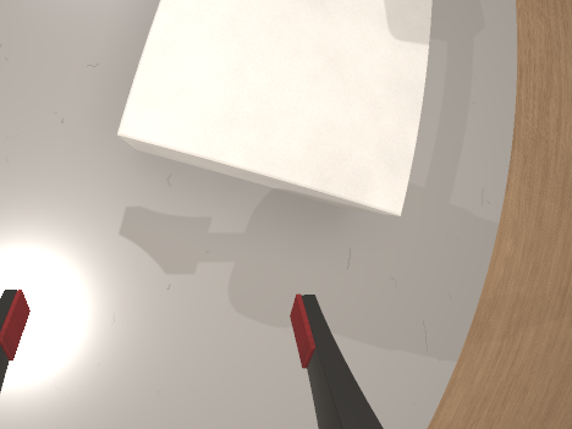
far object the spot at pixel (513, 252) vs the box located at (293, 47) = the spot at pixel (513, 252)
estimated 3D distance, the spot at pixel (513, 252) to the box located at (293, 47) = 146.0 cm
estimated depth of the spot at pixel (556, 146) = 134.8 cm
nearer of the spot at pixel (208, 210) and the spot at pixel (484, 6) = the spot at pixel (208, 210)
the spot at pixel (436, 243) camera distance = 22.3 cm
